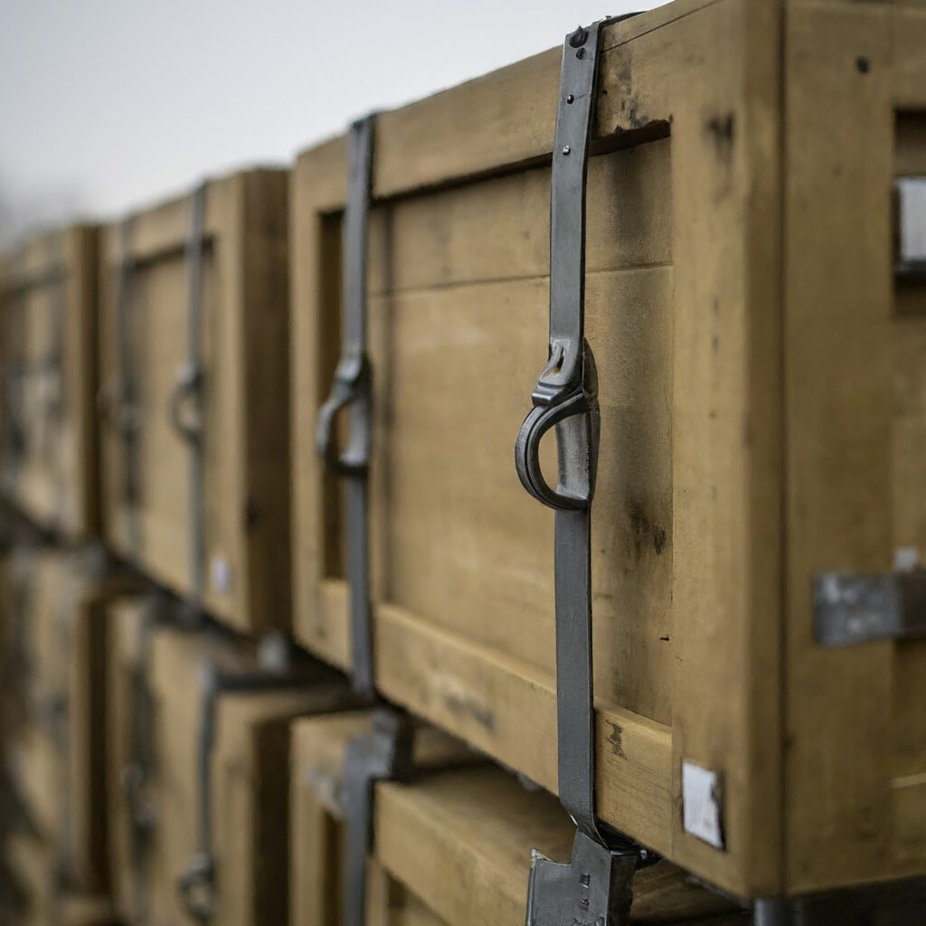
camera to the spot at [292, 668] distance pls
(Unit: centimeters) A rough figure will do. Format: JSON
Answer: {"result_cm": 171}
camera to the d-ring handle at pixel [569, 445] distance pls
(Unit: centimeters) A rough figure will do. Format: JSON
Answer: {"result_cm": 103}
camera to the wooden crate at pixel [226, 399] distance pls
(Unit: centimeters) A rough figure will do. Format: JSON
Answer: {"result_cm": 165}
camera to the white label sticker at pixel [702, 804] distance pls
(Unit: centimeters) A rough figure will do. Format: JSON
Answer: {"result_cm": 94}
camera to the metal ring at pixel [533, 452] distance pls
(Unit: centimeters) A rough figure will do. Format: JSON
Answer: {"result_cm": 100}
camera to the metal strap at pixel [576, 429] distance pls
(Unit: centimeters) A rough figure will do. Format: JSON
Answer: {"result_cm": 103}
